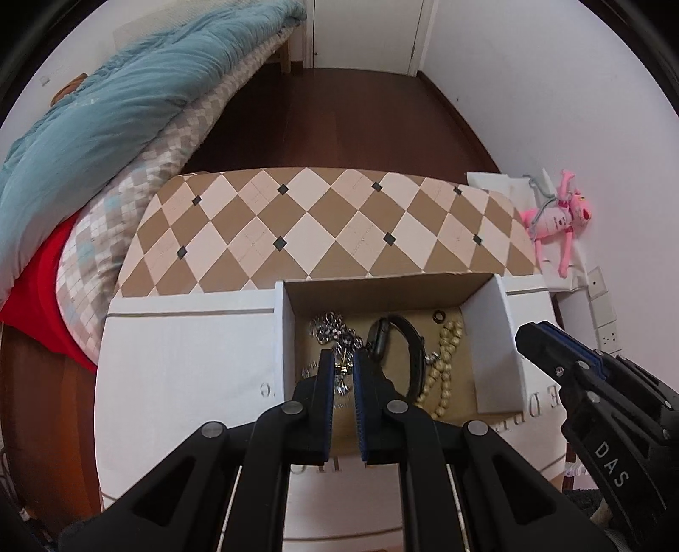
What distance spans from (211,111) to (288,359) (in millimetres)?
619

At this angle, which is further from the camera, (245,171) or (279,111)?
(279,111)

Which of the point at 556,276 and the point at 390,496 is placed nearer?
the point at 390,496

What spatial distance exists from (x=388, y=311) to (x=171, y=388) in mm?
230

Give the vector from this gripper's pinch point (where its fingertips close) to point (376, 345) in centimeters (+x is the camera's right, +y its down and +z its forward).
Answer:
(2.8, 1.1, 7.3)

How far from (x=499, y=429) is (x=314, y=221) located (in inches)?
12.12

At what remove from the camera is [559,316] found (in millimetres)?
669

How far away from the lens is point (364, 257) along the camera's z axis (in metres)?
0.276

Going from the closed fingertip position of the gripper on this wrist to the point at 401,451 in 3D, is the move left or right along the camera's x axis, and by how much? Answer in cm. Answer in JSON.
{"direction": "right", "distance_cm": 1.8}

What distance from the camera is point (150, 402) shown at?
0.629 feet

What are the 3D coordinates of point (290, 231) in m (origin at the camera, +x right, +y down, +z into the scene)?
(-0.057, -0.064, 0.284)

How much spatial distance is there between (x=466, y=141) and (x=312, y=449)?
1600 mm

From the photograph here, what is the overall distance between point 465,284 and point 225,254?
245mm

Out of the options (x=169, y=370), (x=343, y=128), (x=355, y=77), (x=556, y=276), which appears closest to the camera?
(x=169, y=370)

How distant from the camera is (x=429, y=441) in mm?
60

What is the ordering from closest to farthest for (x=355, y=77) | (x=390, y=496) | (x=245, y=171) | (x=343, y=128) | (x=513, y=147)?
(x=390, y=496) → (x=245, y=171) → (x=513, y=147) → (x=343, y=128) → (x=355, y=77)

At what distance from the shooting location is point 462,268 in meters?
0.278

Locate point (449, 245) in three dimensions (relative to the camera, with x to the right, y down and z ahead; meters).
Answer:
(0.129, -0.051, 0.291)

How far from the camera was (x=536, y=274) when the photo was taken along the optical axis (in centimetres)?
28.6

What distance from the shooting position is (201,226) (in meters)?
0.281

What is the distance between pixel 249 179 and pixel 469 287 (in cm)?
29.8

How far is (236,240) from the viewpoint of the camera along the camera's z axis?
27.5 centimetres

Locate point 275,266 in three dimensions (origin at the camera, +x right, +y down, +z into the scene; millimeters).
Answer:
(-69, -23, 265)

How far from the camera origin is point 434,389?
0.219 meters

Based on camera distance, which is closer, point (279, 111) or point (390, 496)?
point (390, 496)

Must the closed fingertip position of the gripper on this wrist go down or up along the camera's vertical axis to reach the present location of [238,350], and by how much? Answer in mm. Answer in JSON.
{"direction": "down", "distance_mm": 23}

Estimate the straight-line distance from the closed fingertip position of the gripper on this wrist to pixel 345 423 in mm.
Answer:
110
